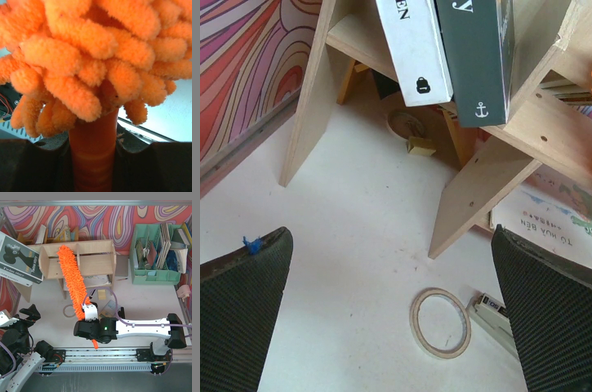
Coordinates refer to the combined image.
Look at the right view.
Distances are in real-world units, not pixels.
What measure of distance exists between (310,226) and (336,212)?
47 millimetres

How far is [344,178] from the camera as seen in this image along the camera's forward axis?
1.737ft

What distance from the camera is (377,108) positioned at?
2.206 feet

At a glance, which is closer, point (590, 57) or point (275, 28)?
point (590, 57)

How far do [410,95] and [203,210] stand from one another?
31.7cm

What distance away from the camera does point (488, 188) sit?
0.406 meters

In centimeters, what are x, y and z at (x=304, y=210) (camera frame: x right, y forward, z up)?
(-13.3, 46.6, -2.1)

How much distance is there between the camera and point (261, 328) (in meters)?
0.115

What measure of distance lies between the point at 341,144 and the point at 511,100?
0.346 m

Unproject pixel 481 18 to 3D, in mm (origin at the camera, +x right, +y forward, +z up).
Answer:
(57, 212, 118)

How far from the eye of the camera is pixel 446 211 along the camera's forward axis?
1.721 ft

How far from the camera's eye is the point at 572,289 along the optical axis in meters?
0.083

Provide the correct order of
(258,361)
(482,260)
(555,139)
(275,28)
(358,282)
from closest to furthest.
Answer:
(258,361) → (555,139) → (358,282) → (275,28) → (482,260)

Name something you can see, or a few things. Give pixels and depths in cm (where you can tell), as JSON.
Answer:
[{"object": "tape ring", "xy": [439, 323]}, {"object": "small stapler", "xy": [494, 315], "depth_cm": 44.9}]

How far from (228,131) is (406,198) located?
31.0cm

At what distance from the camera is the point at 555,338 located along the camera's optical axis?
0.092 meters

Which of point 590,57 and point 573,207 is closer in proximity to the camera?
point 590,57

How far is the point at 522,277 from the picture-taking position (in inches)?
4.53
